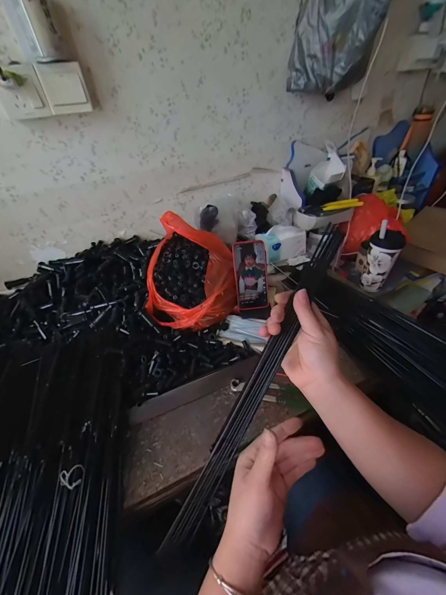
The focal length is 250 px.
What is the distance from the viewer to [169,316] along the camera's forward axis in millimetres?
616

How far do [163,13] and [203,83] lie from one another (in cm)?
15.0

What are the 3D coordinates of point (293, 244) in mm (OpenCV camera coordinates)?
(228, -173, 825)

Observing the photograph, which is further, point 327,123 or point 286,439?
point 327,123

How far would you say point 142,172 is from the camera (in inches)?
29.17

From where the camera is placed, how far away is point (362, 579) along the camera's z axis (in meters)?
0.21

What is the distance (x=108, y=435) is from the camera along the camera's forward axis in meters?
0.43

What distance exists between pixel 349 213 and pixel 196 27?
2.186 ft

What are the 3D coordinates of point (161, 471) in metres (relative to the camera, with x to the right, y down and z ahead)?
(-0.103, 0.291, 0.426)

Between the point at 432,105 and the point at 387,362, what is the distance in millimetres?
1056

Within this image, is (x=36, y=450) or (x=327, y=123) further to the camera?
(x=327, y=123)

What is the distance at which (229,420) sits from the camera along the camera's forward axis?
31.9 cm

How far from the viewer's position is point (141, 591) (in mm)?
411

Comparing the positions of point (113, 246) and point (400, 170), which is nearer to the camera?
point (113, 246)

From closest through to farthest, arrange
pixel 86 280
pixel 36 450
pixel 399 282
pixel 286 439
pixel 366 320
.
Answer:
pixel 286 439, pixel 36 450, pixel 366 320, pixel 86 280, pixel 399 282

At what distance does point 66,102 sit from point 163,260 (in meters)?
0.40

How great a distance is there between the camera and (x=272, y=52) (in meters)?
0.70

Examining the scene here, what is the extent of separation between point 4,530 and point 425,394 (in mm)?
685

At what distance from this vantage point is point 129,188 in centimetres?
75.1

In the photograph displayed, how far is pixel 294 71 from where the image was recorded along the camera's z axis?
0.71 metres

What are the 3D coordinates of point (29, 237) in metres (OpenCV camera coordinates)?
(-0.546, -0.169, 0.715)

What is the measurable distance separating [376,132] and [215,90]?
0.68m

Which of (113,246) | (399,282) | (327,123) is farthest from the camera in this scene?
(399,282)
